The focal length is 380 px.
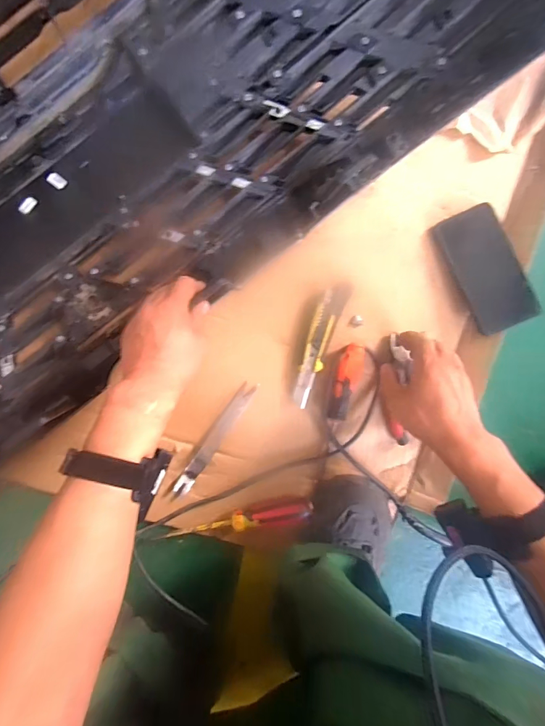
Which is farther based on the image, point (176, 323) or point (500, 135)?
point (500, 135)

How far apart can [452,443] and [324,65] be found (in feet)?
1.47

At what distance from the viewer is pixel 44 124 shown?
0.44m

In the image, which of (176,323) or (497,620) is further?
(497,620)

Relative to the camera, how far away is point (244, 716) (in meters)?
0.49

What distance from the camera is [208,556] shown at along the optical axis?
1.757 ft

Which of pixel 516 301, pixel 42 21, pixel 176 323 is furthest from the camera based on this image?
pixel 516 301

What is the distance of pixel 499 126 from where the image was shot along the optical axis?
52.9 cm

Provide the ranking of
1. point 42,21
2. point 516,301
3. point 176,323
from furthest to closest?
point 516,301, point 42,21, point 176,323

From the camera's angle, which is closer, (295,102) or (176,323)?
(176,323)

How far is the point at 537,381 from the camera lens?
0.60m

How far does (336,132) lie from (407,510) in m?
0.49

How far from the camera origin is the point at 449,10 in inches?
17.11

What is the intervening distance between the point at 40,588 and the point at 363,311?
460mm

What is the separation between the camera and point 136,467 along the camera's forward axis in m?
0.31

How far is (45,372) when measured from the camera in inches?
18.52

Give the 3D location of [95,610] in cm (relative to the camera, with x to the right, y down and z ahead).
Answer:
(-12.7, 17.6, 26.1)

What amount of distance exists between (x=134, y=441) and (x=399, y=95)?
1.631ft

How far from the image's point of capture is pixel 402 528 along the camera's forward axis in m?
0.57

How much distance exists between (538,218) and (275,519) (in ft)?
1.72

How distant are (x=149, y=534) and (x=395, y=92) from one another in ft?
2.11

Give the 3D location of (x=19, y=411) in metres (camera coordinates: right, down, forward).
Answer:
(-0.329, 0.064, 0.464)

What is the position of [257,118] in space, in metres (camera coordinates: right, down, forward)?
(-0.021, -0.294, 0.456)
